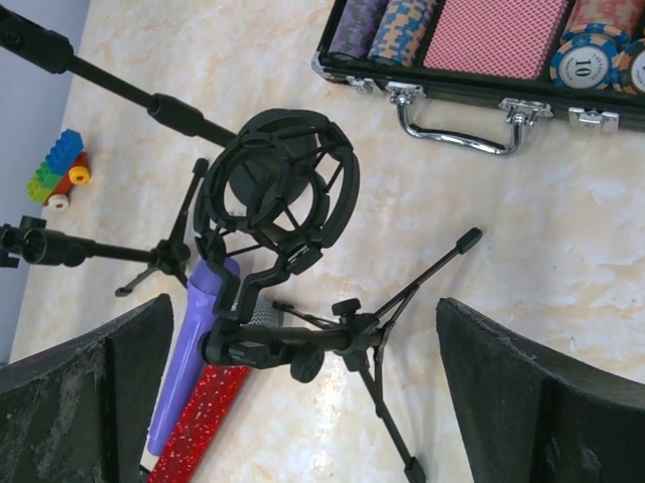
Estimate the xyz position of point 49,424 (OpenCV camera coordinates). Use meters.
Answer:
(-0.049, 0.033, 0.077)

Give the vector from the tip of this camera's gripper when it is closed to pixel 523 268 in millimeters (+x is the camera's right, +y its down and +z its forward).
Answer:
(152, -2, 167)

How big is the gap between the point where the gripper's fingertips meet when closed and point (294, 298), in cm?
27.4

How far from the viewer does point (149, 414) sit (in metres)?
0.125

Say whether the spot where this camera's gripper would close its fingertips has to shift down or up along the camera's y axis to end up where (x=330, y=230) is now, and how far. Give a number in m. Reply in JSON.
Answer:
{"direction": "up", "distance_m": 0.026}

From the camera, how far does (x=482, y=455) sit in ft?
0.359

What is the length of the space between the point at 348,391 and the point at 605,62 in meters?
0.308

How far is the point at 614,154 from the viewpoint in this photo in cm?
29.7

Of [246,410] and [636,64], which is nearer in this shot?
[636,64]

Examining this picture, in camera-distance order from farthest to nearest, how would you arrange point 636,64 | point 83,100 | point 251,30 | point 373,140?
point 83,100, point 251,30, point 373,140, point 636,64

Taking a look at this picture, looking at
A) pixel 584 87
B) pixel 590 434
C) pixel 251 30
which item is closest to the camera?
pixel 590 434

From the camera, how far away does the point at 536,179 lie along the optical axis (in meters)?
0.321

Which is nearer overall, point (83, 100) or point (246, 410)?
point (246, 410)

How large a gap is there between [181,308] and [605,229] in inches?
16.54

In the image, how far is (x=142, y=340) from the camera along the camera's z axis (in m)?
0.119

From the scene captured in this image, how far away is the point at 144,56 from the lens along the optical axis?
0.630m

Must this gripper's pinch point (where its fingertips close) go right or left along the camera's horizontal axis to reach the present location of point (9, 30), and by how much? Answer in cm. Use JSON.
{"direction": "left", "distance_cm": 17.3}

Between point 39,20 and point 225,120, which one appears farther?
point 39,20

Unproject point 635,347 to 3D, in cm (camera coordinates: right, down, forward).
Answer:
(19.7, 6.7, 27.4)

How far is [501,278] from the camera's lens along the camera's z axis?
1.060 feet

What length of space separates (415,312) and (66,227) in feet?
1.910

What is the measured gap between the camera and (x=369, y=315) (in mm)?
314

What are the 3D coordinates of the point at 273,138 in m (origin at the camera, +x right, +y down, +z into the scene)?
(-0.025, -0.053, 0.222)

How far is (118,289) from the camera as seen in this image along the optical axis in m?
0.553

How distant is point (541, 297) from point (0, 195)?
81.8cm

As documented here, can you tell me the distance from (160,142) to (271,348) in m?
0.441

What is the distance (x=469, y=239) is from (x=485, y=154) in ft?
0.239
